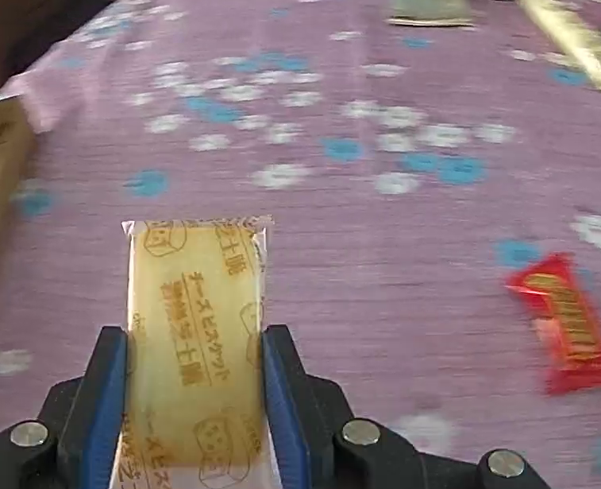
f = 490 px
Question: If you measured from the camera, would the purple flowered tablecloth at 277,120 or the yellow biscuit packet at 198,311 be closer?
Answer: yellow biscuit packet

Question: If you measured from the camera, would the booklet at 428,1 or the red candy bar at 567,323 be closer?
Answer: red candy bar

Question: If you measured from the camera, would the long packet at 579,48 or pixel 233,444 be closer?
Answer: pixel 233,444

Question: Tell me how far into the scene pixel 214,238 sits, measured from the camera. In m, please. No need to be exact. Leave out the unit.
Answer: 0.13

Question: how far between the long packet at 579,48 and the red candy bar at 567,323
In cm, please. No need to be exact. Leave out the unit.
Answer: 25

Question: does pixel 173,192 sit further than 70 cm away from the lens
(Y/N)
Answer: N

